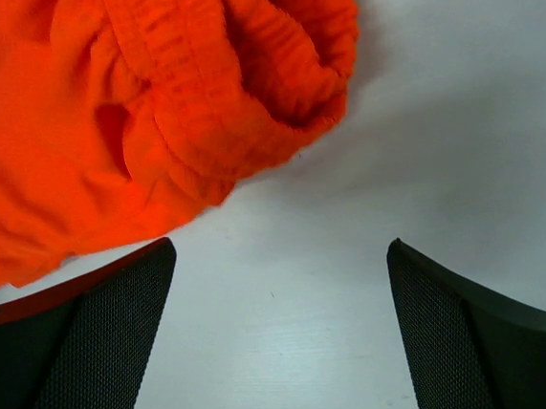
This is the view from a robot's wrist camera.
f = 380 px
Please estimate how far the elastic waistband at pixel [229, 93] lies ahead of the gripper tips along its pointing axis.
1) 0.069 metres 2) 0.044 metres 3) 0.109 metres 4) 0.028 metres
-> 4
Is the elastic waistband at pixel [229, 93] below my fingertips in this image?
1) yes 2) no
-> 2
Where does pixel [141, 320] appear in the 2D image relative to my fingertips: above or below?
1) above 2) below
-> 2
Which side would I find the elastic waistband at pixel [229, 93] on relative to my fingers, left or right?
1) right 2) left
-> 2
